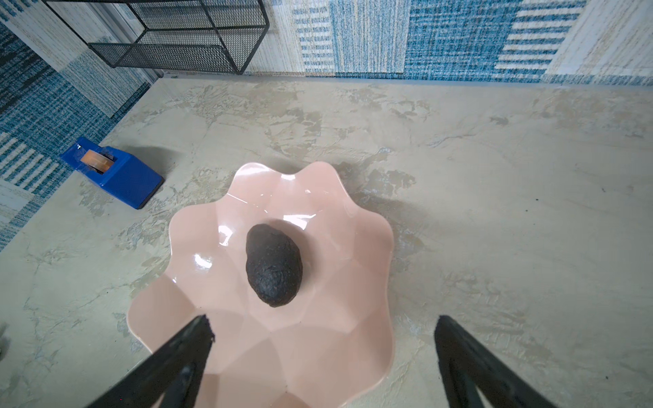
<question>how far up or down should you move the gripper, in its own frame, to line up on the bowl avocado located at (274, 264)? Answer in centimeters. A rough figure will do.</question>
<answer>Move the gripper 6 centimeters down.</answer>
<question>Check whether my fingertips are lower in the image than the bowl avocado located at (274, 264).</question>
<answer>Yes.</answer>
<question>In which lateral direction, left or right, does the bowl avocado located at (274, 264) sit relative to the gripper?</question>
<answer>left</answer>
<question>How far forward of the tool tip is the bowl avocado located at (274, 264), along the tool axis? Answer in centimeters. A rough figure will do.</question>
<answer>I'd say 11 centimeters.</answer>
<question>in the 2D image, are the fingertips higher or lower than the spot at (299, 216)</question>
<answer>The fingertips are lower in the 2D image.</answer>
